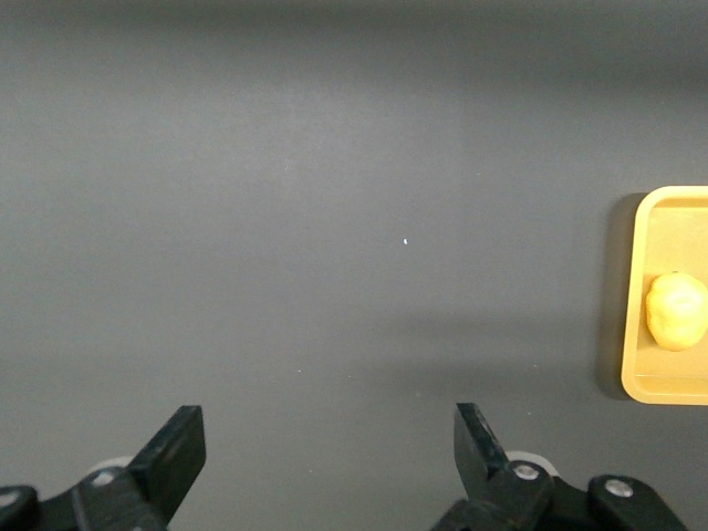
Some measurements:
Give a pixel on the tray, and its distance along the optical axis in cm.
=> (639,365), 54.0 centimetres
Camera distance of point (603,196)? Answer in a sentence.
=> Point (603,196) lies at roughly 52.2 centimetres from the camera.
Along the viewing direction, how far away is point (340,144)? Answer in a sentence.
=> The distance between the lens and point (340,144) is 53.2 centimetres.
